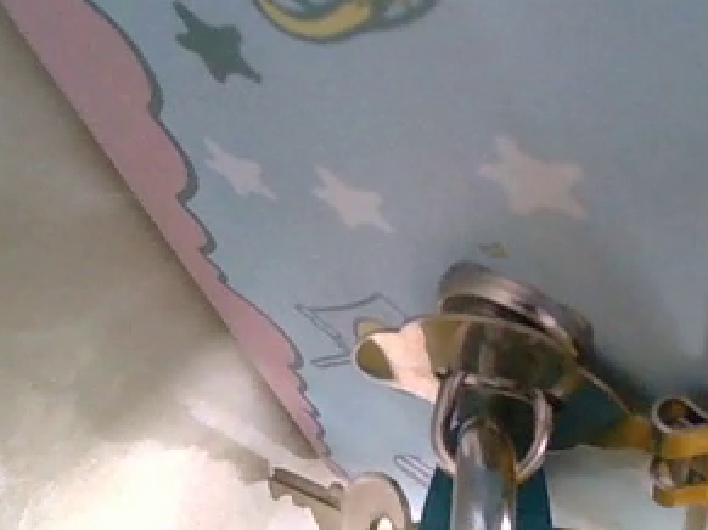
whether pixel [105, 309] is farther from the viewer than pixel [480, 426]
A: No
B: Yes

B

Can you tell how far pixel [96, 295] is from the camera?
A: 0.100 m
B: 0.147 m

A

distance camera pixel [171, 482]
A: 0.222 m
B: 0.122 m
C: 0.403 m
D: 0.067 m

B

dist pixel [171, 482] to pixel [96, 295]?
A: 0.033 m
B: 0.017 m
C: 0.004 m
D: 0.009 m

A

